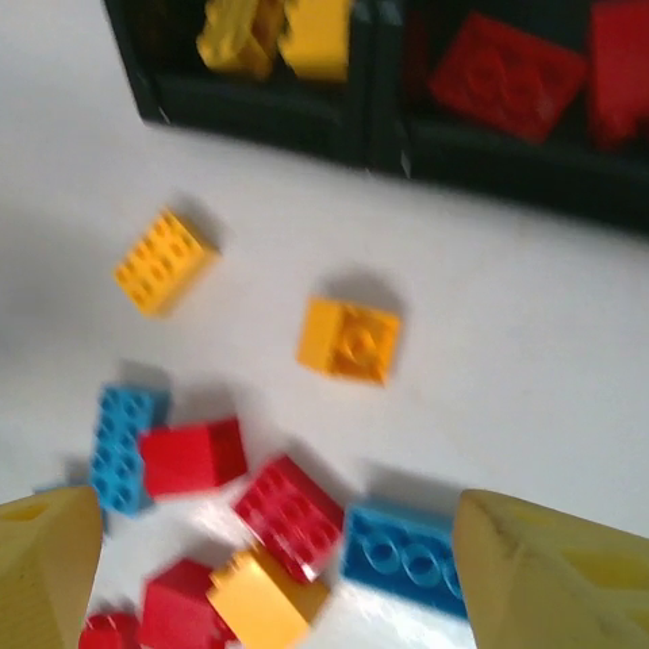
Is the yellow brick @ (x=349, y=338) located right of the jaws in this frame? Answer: yes
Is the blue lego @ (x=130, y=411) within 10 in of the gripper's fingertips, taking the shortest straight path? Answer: yes
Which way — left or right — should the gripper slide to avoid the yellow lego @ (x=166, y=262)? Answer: right
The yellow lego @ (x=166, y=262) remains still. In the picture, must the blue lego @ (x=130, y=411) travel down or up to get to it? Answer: up
